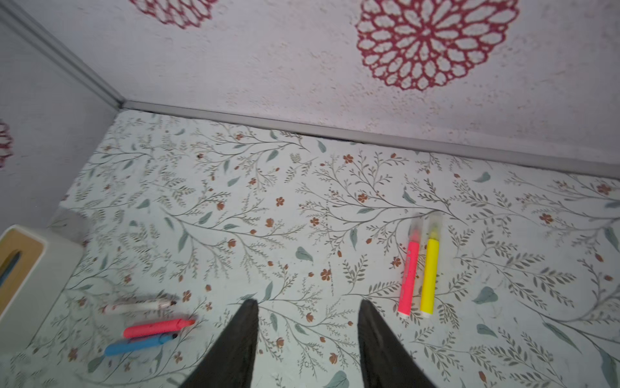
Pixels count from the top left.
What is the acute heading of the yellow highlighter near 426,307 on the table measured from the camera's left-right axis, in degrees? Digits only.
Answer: 71
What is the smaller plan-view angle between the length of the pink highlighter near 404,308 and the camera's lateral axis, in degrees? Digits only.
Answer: 72
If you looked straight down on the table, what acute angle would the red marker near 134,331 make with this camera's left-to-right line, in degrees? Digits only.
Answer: 9
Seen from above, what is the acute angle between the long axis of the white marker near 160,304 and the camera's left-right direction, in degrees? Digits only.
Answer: 6
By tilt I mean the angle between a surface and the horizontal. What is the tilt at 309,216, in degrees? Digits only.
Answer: 0
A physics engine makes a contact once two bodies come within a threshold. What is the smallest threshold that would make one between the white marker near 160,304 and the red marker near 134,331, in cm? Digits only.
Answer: 1.7
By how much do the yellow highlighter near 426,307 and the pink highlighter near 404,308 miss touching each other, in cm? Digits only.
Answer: 0.9
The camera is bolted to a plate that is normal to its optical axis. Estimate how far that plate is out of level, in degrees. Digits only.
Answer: 24
